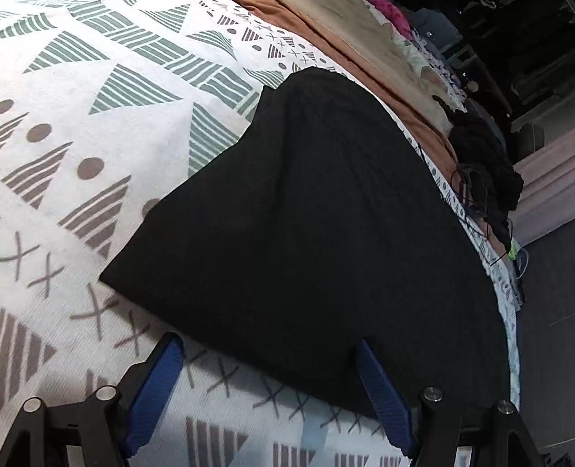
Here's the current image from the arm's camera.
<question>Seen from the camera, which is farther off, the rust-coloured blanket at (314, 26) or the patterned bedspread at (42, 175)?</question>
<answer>the rust-coloured blanket</answer>
